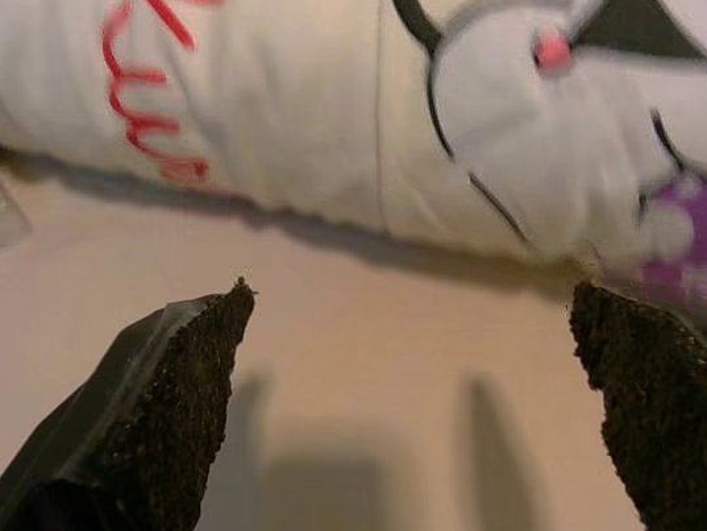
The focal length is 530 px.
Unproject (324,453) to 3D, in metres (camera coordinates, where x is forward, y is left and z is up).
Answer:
(0.162, 0.009, -0.057)

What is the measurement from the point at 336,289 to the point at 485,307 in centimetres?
5.3

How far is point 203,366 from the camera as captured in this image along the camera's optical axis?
8.5cm

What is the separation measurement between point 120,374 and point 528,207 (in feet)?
0.402

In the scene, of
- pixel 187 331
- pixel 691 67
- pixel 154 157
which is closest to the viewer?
pixel 187 331

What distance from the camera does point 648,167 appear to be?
5.49 inches

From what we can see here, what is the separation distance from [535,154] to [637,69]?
33mm

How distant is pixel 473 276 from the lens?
0.637 feet

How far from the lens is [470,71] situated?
14.2 cm

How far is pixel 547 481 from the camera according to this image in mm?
161

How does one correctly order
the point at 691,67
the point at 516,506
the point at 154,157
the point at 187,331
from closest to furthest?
the point at 187,331 < the point at 691,67 < the point at 516,506 < the point at 154,157

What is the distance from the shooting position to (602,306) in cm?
9.7

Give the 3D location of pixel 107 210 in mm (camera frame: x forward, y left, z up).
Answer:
(201, 93, 21)

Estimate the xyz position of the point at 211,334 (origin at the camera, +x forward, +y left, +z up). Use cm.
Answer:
(9.0, 2.4, -1.1)

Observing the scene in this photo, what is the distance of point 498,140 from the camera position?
0.476 feet

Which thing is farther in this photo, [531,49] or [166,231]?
[166,231]

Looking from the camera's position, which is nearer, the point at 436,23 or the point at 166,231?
the point at 436,23

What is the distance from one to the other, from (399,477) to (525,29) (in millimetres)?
132

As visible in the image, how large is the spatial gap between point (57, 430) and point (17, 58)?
0.158 m

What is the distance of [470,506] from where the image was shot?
0.518ft

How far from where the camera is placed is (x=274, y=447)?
0.162m

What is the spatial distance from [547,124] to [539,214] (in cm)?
2.7

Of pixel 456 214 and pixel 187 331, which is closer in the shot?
pixel 187 331
